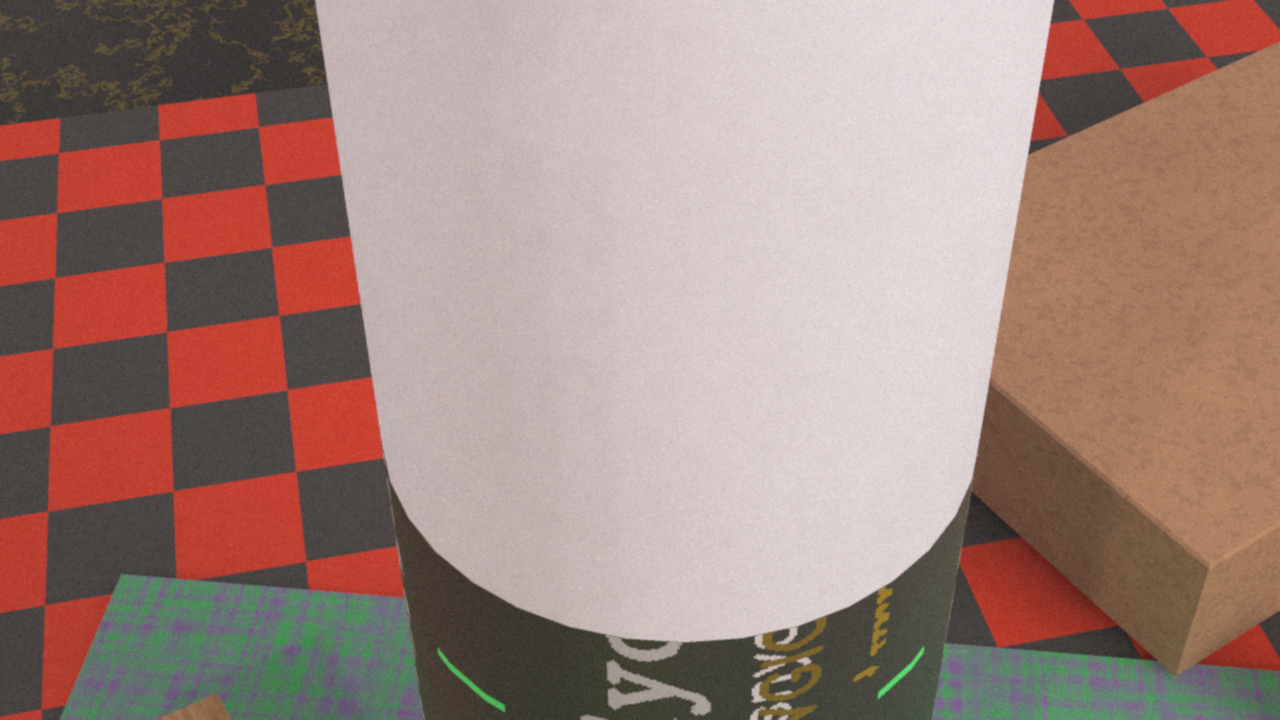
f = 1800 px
Input: What's the distance from my viewpoint to point (1026, 469)? No need to be exact.
Output: Point (1026, 469) sits about 44 centimeters away.
Input: Find the depth of point (1129, 292). No need to be exact.
Output: That's 46 centimeters.
Input: checking depth order, point (832, 607) or point (1111, 247) nearer the camera?
Output: point (832, 607)
Input: Point (1134, 523) is how far from the camera? No need to be exact.
Output: The camera is 41 centimeters from point (1134, 523).
Input: For this image, is the camera closer to point (1223, 144) or not, when compared with point (867, 651)? (yes/no)
Output: no
Input: Distance of point (1111, 247) relative to point (1026, 469)? No need to be exact.
Output: Somewhere around 7 centimeters.
Input: What's the length of the vector from point (1129, 292) to point (1223, 144)? No need to be exact.
Output: I'd say 7 centimeters.
